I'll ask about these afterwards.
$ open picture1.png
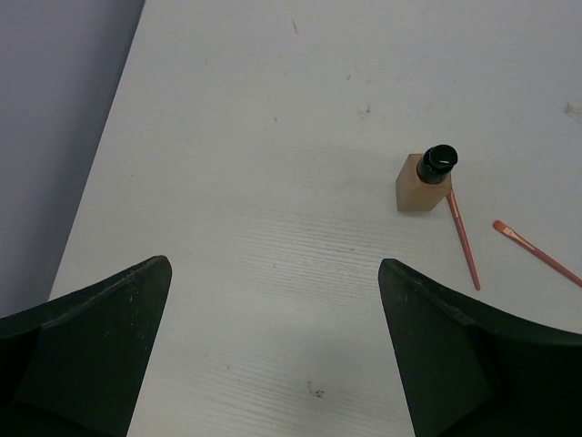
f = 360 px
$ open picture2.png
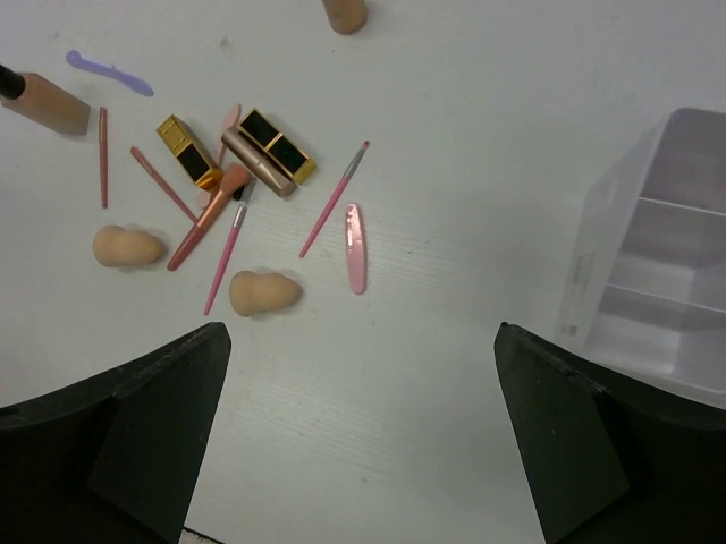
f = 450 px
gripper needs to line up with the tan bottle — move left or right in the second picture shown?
Left.
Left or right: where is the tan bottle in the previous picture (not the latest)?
Right.
